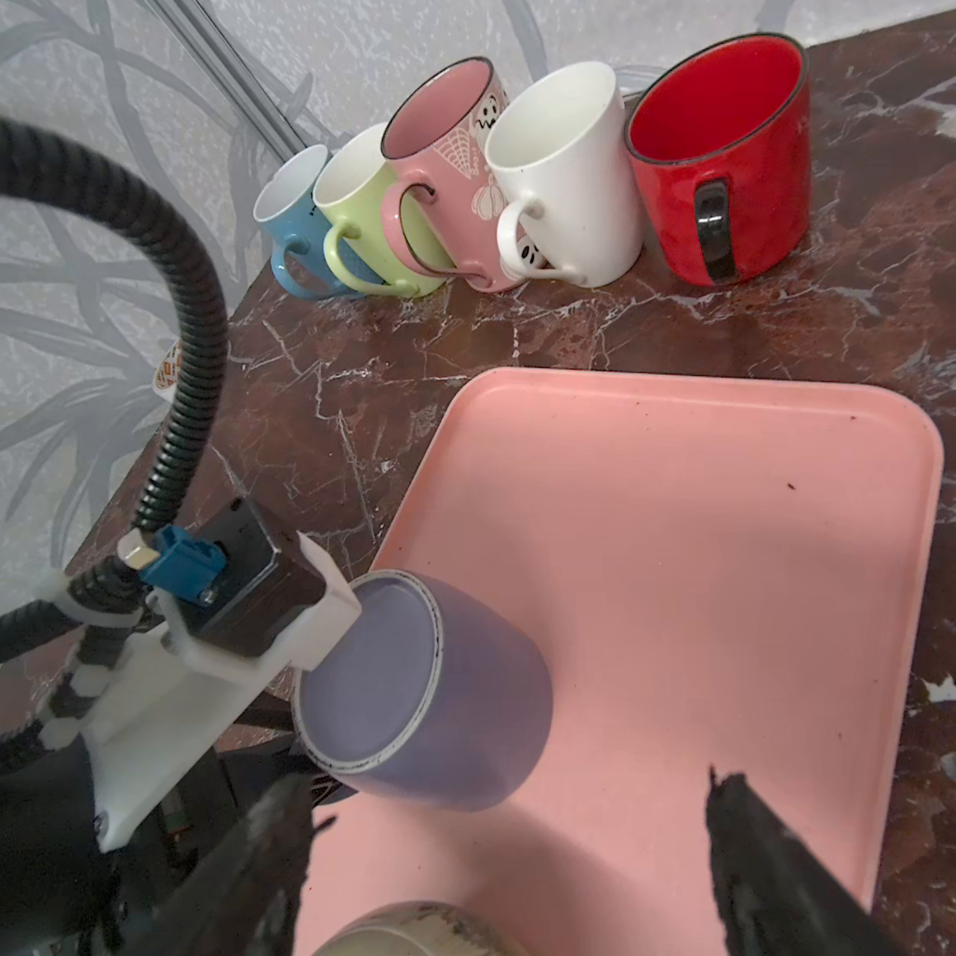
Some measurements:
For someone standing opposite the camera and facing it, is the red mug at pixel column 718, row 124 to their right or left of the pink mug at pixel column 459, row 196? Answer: left
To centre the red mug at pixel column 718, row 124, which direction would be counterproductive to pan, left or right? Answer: left
